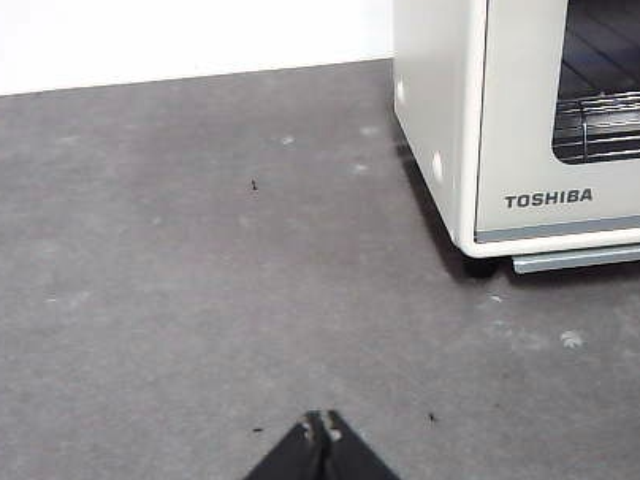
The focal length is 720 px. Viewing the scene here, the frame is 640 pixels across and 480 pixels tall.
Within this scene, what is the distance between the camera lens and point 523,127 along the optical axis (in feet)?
1.053

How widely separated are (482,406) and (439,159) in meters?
0.138

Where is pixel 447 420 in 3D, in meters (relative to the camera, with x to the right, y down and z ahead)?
(0.052, 0.074, 0.289)

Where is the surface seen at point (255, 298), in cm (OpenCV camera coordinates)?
(-3.4, 3.1, 37.7)

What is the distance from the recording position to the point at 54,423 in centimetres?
30.5

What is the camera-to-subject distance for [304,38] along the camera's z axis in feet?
2.342

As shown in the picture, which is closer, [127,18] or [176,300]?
[176,300]

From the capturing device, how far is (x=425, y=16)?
0.383 meters

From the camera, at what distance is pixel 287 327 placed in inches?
13.92

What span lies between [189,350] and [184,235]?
0.388 feet

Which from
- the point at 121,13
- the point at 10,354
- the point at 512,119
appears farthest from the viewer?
the point at 121,13

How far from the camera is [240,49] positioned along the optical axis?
2.342ft

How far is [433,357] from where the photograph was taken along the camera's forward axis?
32.4 cm

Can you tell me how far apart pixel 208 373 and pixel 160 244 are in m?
0.131

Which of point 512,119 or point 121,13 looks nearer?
point 512,119

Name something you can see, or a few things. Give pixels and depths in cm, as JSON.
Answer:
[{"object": "oven", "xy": [523, 100], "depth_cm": 31.5}]

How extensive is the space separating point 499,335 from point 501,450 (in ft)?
0.240

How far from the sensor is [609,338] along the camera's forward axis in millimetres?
328
